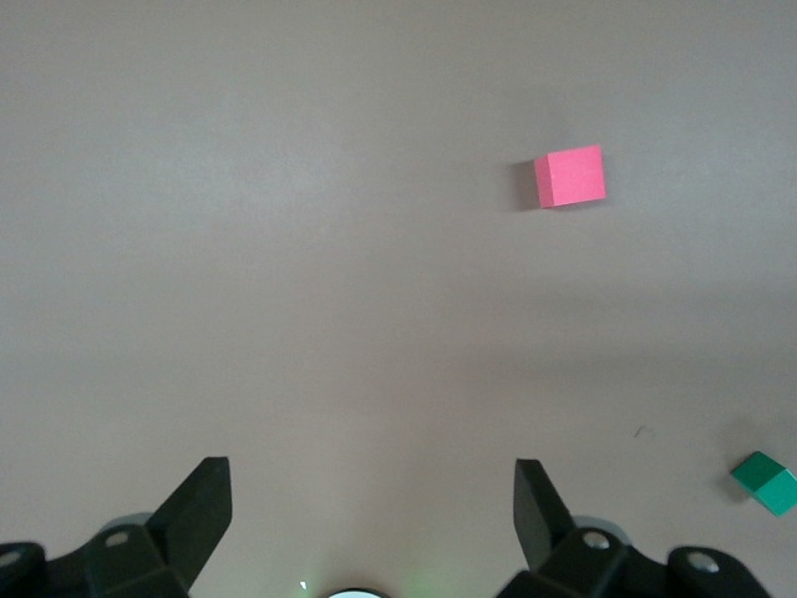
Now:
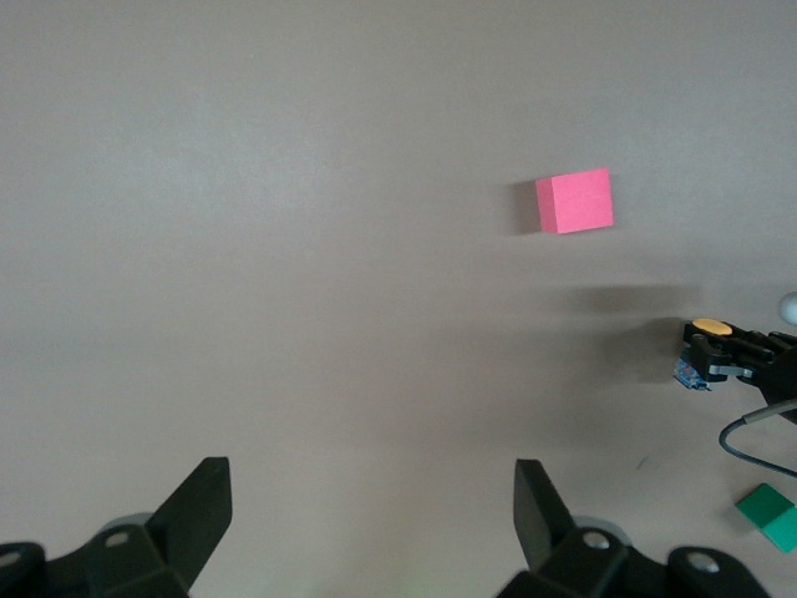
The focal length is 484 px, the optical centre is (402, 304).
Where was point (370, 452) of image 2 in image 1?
[380, 419]
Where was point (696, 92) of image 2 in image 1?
[681, 78]
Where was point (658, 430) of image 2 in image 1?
[653, 398]
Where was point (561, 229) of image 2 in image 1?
[557, 201]
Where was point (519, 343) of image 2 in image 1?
[520, 313]
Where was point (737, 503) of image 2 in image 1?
[732, 471]
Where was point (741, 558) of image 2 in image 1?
[737, 525]
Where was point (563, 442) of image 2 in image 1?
[563, 410]
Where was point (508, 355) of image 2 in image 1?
[510, 325]
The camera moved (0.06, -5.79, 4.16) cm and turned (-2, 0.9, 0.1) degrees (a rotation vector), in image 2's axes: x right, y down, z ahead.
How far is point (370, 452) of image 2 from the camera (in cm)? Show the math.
Match in image 1: (380, 419)
Lens distortion: small
With the camera's turn undone = (380, 419) rotated by (2, -0.9, -0.1) degrees = (373, 401)
Parallax in y = 401 - 452 = -51 px
Pixels from centre = 401 - 304 = 97 px
Depth = (focal length · move down - pixels from centre · move ahead) / parallax = (484 · (-5.79) - 97 · 4.16) / (-51) = (-2802.36 - 403.52) / (-51) = -3205.88 / (-51) = 62.9 cm
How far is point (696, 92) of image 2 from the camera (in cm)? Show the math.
Match in image 1: (681, 78)
Lens distortion: small
With the camera's turn undone = (681, 78) rotated by (2, -0.9, -0.1) degrees = (675, 59)
Parallax in y = 59 - 92 = -33 px
Pixels from centre = 59 - 304 = -245 px
Depth = (focal length · move down - pixels from centre · move ahead) / parallax = (484 · (-5.79) - (-245) · 4.16) / (-33) = (-2802.36 - (-1019.2)) / (-33) = -1783.16 / (-33) = 54.0 cm
